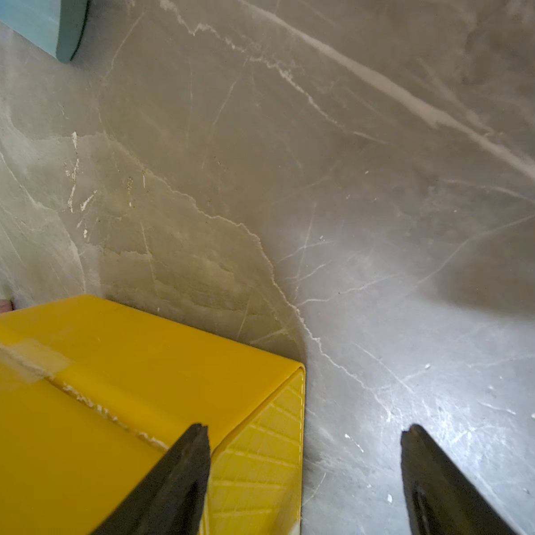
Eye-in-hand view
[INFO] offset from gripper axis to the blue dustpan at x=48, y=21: 0.18m left, 0.14m up
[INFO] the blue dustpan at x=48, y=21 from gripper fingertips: 0.30m
